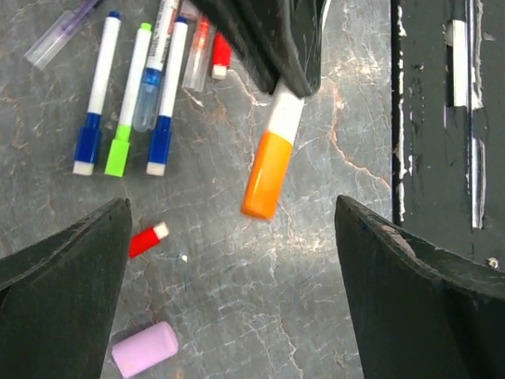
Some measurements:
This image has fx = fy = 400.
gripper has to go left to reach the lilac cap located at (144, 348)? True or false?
True

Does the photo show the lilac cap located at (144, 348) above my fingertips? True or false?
False

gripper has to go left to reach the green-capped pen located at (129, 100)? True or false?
True

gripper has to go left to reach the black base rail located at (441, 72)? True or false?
False

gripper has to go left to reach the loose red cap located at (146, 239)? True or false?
True

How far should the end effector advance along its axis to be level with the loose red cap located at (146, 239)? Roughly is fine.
0.05 m

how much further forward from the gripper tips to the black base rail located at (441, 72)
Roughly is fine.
0.17 m

